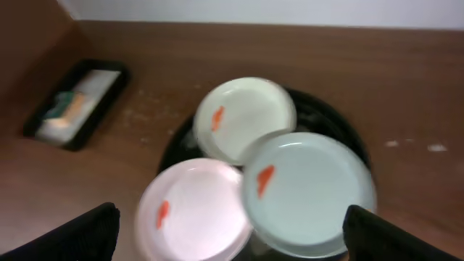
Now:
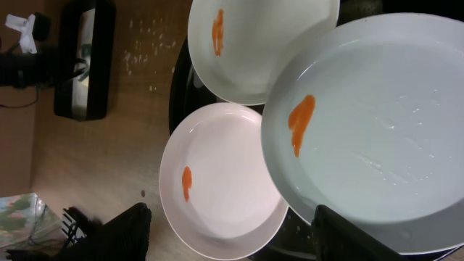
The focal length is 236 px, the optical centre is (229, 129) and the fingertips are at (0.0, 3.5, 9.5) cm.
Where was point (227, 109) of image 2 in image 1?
[212, 164]
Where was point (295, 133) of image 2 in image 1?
[260, 185]
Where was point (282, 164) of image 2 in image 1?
[249, 204]
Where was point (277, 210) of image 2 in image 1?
[235, 242]
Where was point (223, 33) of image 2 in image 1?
[221, 119]
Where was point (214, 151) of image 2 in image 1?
[194, 192]
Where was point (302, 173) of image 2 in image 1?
[261, 212]
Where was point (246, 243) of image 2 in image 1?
out of view
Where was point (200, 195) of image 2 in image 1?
[173, 225]
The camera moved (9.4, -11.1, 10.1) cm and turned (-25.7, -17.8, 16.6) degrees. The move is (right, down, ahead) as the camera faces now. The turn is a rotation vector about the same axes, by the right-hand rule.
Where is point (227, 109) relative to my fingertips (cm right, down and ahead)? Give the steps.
In image 1: (212, 164)
Lens distortion: small
With the camera's turn undone = (212, 164) rotated by (25.7, 17.8, -16.6) degrees = (283, 48)
Shift in y = 48 - 109 = -61 px
Pixels from centre = 48 - 129 = -81 px
Depth = (focal length * move down - pixels from centre * move ahead) / shift = (236 * (-11.1) - (-81) * 10.1) / (-61) = (-2619.6 - (-818.1)) / (-61) = -1801.5 / (-61) = 29.5 cm
Right of the camera = (x - centre x) * depth / focal length = (227 - 229) * 29.5 / 236 = -0.2 cm
Down from the camera = (y - centre y) * depth / focal length = (109 - 129) * 29.5 / 236 = -2.5 cm
From the fingertips = (right, down, depth) - fingertips = (-0.2, -2.5, 29.5) - (0.0, 3.5, 9.5) = (-0.2, -6.0, 20.0) cm
If I closed now, would that point be between the fingertips? no
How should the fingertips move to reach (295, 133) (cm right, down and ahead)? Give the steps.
In image 1: (260, 185)
Lens distortion: small
With the camera's turn undone = (260, 185) rotated by (25.7, 17.8, -16.6) degrees = (342, 54)
Shift in y = 54 - 133 = -79 px
Pixels from centre = 54 - 129 = -75 px
Depth = (focal length * move down - pixels from centre * move ahead) / shift = (236 * (-11.1) - (-75) * 10.1) / (-79) = (-2619.6 - (-757.5)) / (-79) = -1862.1 / (-79) = 23.6 cm
Right of the camera = (x - centre x) * depth / focal length = (295 - 229) * 23.6 / 236 = 6.6 cm
Down from the camera = (y - centre y) * depth / focal length = (133 - 129) * 23.6 / 236 = 0.4 cm
From the fingertips = (right, down, depth) - fingertips = (6.6, 0.4, 23.6) - (0.0, 3.5, 9.5) = (6.6, -3.1, 14.1) cm
If I closed now, would that point be between the fingertips? no
